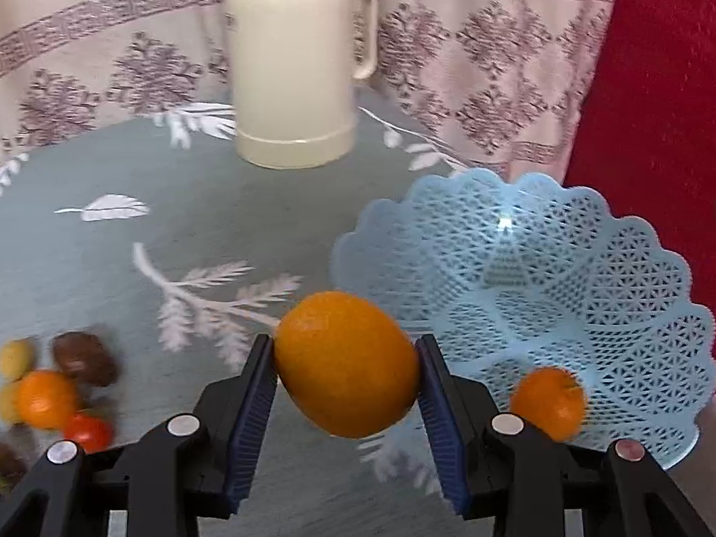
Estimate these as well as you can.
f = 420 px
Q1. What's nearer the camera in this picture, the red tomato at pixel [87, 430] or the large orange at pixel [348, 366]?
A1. The large orange is closer to the camera.

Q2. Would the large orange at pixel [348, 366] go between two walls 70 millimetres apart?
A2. yes

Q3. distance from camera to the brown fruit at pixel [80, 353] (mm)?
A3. About 191 millimetres from the camera.

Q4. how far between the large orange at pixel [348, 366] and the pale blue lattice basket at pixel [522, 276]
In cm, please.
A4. About 20.1 centimetres, straight-line.

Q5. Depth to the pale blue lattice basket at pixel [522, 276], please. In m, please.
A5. Close to 0.263 metres.

